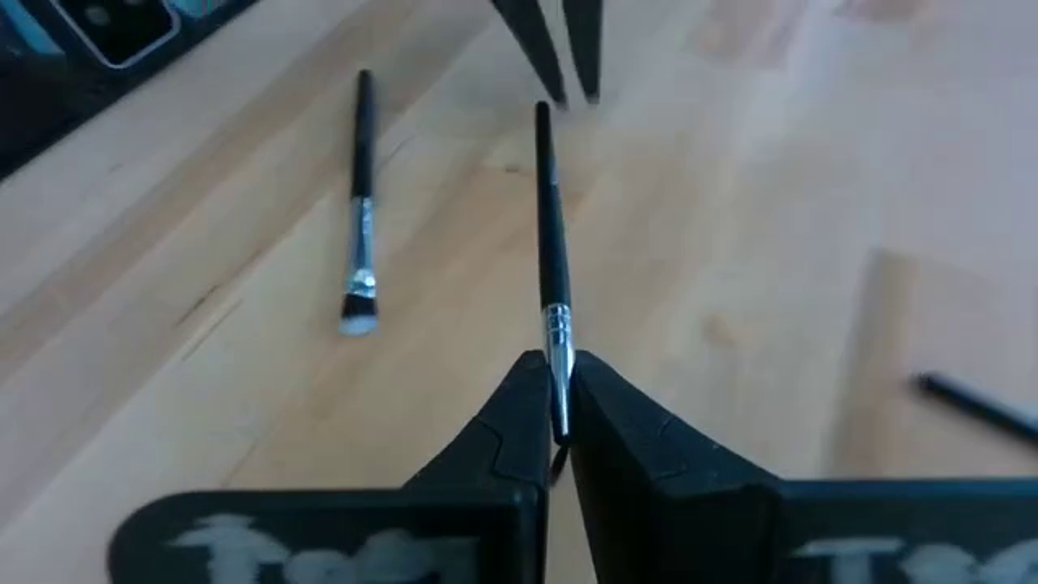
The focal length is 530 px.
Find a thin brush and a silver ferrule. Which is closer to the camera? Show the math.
Thin brush: pixel (359, 318), depth ≈ 15.7 cm
Silver ferrule: pixel (560, 351), depth ≈ 10.0 cm
Depths: 10.0 < 15.7
Closer to the camera: silver ferrule
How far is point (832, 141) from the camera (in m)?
0.184
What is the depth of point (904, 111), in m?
0.188
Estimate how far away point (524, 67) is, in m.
0.229
